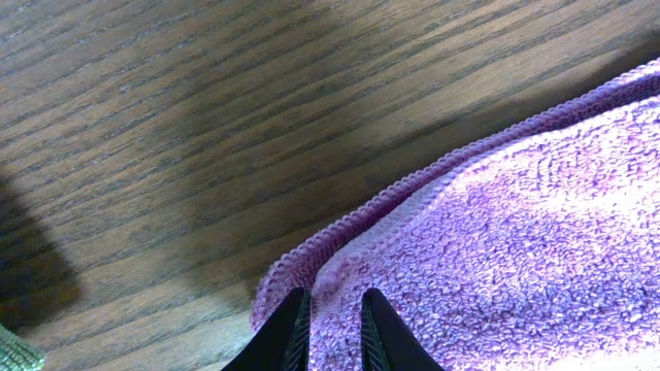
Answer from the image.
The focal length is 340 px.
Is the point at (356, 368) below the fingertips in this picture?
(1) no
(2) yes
2

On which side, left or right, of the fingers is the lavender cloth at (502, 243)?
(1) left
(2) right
2

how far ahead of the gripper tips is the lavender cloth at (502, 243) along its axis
0.018 m

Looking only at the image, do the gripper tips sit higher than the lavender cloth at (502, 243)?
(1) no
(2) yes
1

